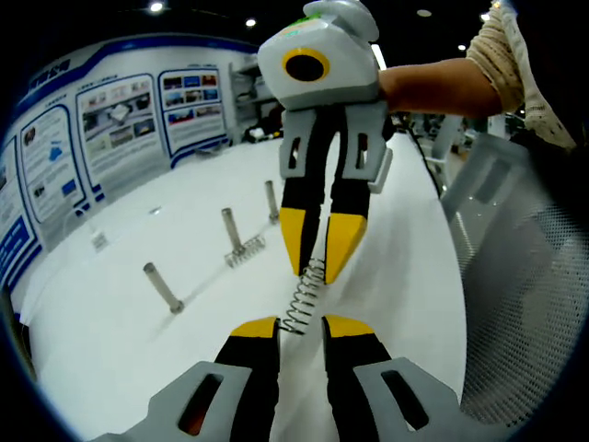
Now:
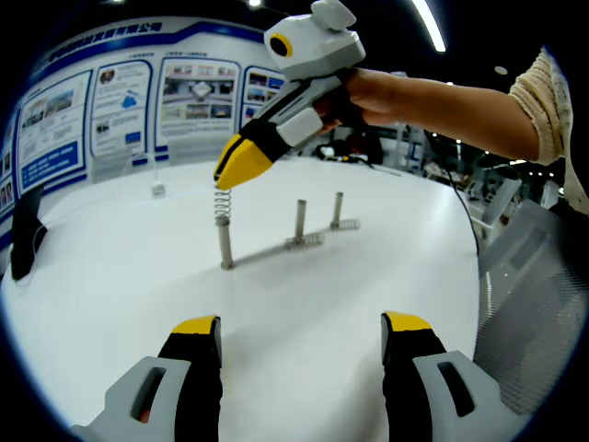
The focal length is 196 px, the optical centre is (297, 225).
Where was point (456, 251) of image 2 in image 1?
[416, 203]
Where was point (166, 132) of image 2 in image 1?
[97, 169]
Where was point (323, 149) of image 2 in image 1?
[252, 132]
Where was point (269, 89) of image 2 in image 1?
[186, 89]
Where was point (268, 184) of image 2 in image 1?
[201, 191]
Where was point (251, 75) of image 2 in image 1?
[165, 80]
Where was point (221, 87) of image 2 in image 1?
[138, 103]
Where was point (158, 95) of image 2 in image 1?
[80, 134]
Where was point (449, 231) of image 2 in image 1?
[402, 181]
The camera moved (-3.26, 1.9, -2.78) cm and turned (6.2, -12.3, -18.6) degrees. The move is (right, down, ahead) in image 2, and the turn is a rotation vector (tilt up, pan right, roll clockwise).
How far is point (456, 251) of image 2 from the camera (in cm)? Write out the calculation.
Same point in image 1: (416, 203)
Lens distortion: too large to triangulate
Depth ≈ 26.6 cm
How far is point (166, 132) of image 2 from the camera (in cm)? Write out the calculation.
Same point in image 1: (97, 169)
Lens distortion: too large to triangulate
Depth ≈ 150.0 cm
